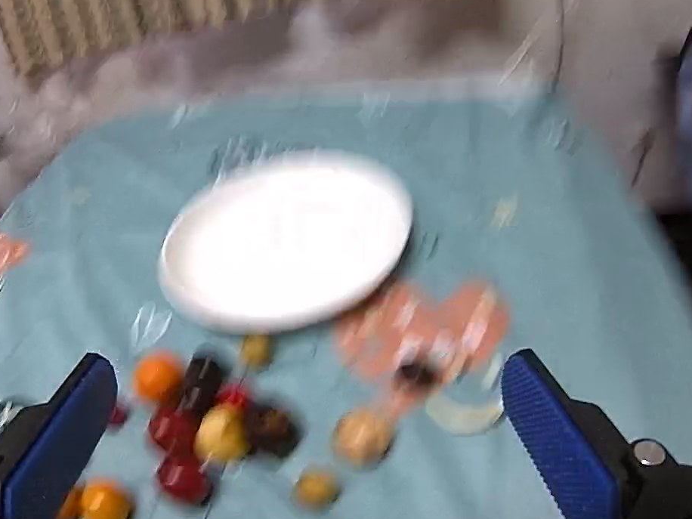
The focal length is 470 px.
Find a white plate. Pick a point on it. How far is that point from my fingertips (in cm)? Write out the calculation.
Where the fingertips would meet: pixel (315, 352), depth ≈ 12.9 cm
White plate: pixel (281, 246), depth ≈ 48.4 cm
Forward = object depth − fingertip depth = 48.4 − 12.9 = 35.5 cm
Right of the fingertips ≈ -3.2 cm
Down from the fingertips ≈ -1.3 cm
Total distance = √(forward² + right² + down²) = √(35.5² + (-3.2)² + (-1.3)²) = 35.7 cm
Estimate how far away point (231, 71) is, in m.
1.28
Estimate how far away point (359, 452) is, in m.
0.28
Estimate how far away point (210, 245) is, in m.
0.51
